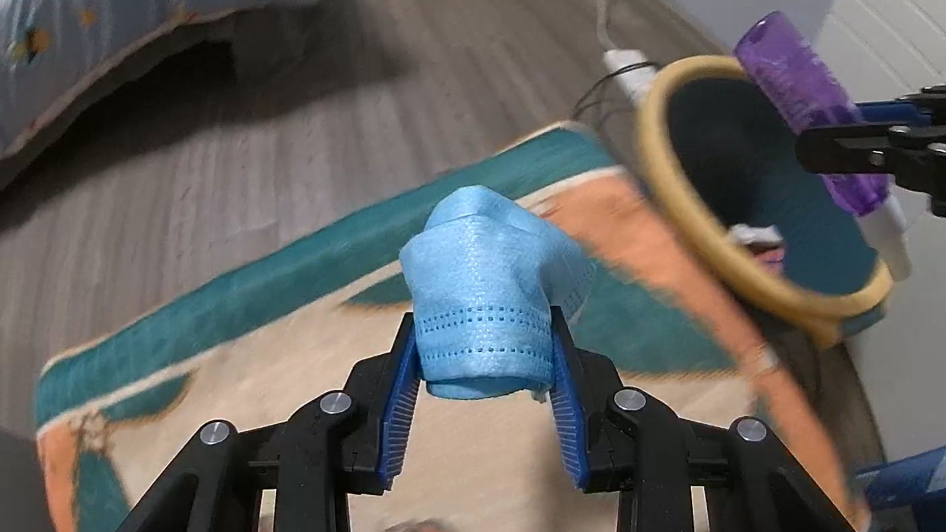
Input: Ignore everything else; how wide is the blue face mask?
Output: 4.3 centimeters wide.
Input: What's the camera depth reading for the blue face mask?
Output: Somewhere near 10.3 centimeters.
